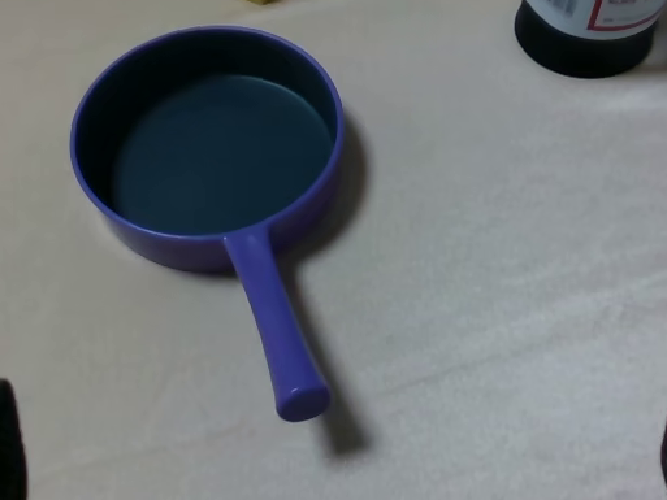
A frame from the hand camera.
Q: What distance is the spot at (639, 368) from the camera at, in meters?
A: The camera is separated from the spot at (639, 368) by 0.382 m.
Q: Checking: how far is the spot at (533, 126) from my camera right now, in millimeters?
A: From where the picture was taken, the spot at (533, 126) is about 457 mm away.
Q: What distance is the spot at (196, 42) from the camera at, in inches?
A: Measured from the camera, the spot at (196, 42) is 17.8 in away.
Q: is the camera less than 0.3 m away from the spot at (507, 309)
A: No
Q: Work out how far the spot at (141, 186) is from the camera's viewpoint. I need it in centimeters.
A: Measured from the camera, the spot at (141, 186) is 43.6 cm away.
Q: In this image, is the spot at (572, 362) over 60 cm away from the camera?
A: No
